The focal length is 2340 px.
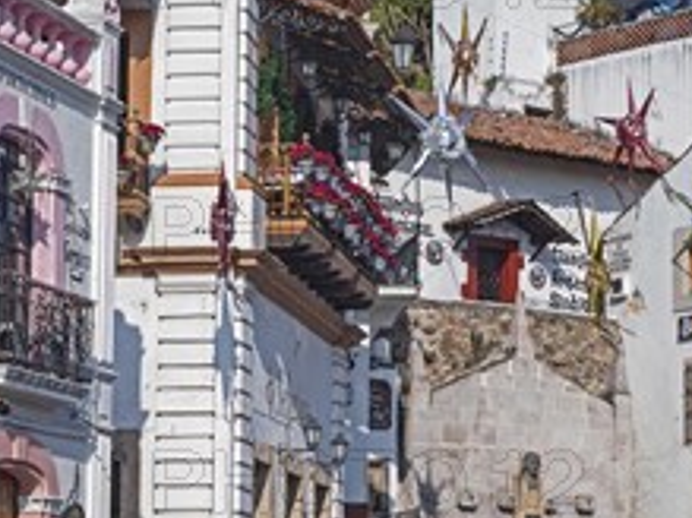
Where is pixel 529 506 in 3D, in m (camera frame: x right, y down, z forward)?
(3.50, 4.73, 44.56)

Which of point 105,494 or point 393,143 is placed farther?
point 393,143

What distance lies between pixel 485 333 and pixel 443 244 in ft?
9.15

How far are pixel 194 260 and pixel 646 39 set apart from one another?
29403 mm

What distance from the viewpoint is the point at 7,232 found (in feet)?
73.2

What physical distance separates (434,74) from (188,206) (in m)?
32.8

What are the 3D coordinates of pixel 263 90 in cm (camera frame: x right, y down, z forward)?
(-101, -209, 2913)

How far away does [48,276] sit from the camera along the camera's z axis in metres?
22.9

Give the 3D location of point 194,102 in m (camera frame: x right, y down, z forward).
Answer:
(-1.78, -1.84, 27.78)

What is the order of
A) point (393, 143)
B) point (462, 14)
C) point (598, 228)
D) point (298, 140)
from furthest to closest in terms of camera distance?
point (462, 14) > point (598, 228) > point (393, 143) > point (298, 140)

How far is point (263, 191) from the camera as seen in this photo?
28.6 m

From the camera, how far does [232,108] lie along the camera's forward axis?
91.0 ft

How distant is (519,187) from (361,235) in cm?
1758

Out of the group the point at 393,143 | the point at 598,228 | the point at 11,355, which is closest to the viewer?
the point at 11,355

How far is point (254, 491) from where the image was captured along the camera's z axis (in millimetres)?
28843

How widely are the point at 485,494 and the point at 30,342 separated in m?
23.5

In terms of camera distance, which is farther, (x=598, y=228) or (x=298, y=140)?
(x=598, y=228)

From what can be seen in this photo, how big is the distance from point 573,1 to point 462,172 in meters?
15.3

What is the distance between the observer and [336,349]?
36028mm

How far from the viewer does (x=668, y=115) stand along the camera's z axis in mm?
53575

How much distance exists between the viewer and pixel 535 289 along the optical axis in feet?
160

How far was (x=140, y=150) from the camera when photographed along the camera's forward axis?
27.0m
